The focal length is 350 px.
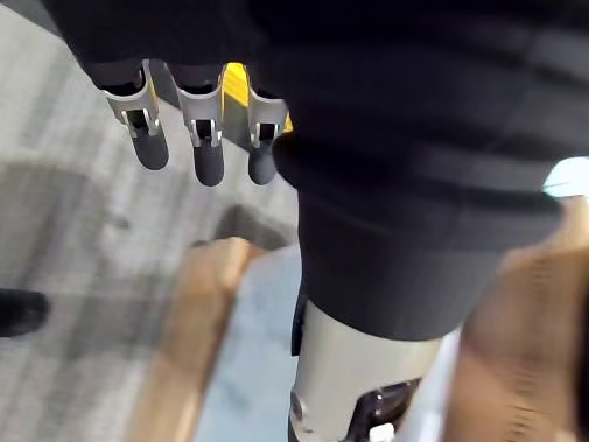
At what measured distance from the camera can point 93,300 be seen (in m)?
0.54

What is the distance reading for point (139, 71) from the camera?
0.417 ft

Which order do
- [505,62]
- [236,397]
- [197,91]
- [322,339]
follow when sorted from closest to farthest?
1. [505,62]
2. [322,339]
3. [197,91]
4. [236,397]

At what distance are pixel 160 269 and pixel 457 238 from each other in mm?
615

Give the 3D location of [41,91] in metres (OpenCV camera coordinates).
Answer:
(-0.390, -0.199, 0.535)

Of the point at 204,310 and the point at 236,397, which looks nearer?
the point at 236,397

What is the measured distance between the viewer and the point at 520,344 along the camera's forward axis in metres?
0.22

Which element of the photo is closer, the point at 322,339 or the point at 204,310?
the point at 322,339

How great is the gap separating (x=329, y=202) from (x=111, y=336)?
602mm

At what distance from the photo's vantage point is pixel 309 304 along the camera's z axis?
0.09 metres

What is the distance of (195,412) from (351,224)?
508 millimetres

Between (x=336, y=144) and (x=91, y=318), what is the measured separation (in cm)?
59.9

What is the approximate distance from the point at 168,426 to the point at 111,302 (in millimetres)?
209

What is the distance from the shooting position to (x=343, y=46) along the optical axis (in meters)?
0.05

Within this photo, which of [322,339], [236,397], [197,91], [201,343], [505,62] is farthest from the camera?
[201,343]

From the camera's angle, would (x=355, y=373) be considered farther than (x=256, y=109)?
No

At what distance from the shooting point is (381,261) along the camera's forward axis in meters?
0.07

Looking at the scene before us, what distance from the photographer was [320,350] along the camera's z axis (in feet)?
0.30

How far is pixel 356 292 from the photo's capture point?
0.243ft

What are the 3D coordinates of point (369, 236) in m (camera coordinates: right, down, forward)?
(0.013, 0.003, 0.064)

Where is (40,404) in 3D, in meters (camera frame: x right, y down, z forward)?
(-0.365, 0.263, 0.484)

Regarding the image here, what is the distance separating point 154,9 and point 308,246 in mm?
56

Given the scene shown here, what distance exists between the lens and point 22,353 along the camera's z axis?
480mm
